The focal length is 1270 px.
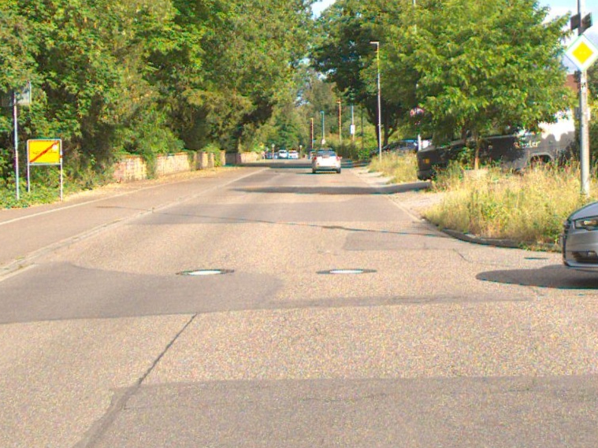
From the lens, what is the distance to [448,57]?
38.4 meters

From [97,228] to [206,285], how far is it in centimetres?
1064

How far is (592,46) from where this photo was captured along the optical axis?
1904 centimetres

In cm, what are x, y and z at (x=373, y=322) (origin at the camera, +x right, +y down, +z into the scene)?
(61, 77, 1052)

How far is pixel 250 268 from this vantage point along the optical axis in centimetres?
1702

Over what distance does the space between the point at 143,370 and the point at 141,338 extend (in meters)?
1.52

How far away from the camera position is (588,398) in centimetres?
724

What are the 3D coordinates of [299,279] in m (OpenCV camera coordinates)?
(0.00, 0.62, 14.98)

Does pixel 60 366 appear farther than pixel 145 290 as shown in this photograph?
No

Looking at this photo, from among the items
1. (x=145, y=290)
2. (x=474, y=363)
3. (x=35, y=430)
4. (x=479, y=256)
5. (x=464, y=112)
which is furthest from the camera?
(x=464, y=112)

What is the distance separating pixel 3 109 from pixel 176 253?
1627cm

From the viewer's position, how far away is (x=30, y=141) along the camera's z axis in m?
37.7

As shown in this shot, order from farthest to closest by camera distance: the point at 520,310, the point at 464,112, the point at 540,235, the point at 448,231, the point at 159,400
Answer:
the point at 464,112 → the point at 448,231 → the point at 540,235 → the point at 520,310 → the point at 159,400

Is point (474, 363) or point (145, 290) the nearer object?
point (474, 363)

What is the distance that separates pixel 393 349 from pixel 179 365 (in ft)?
5.07

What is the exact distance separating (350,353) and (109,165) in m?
47.1

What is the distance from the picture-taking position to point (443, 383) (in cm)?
779

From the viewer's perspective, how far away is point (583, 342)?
9133 millimetres

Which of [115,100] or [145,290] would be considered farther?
[115,100]

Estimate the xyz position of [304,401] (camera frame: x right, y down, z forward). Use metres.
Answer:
(0.03, 0.96, 7.32)

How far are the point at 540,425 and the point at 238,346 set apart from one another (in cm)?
329

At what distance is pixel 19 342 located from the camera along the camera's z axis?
34.0 ft

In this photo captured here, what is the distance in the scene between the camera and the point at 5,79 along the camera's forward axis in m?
32.8
